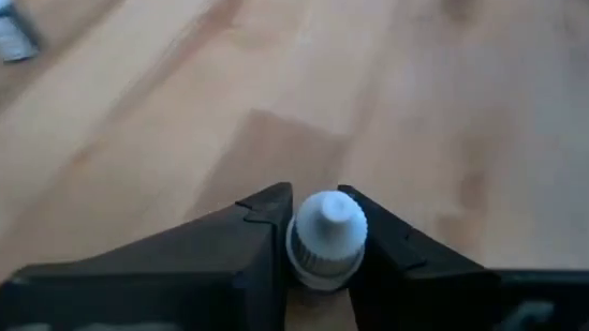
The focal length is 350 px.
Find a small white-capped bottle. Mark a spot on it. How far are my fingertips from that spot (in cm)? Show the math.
Where the fingertips would meet: pixel (318, 197), depth ≈ 10.9 cm
Small white-capped bottle: pixel (328, 235), depth ≈ 6.7 cm
Ahead = object depth − fingertip depth = 6.7 − 10.9 = -4.2 cm
Right of the fingertips ≈ -0.2 cm
Down from the fingertips ≈ 0.0 cm
Straight-line distance = √(ahead² + right² + down²) = √((-4.2)² + (-0.2)² + 0.0²) = 4.2 cm
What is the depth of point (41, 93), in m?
0.144
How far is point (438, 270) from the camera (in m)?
0.057
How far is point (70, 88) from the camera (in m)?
0.146
